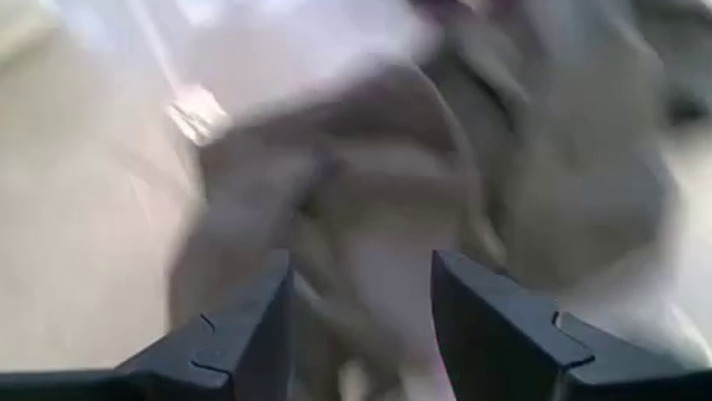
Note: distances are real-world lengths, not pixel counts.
Between point column 521, row 133 and point column 398, row 258, the distance is eleven centimetres.
Measured from the camera, point column 521, row 133 is thirty-one centimetres away.
Point column 689, row 190 has a depth from the camera of thirty-four centimetres.
The distance of point column 435, row 190 from point column 378, row 219 is about four centimetres.
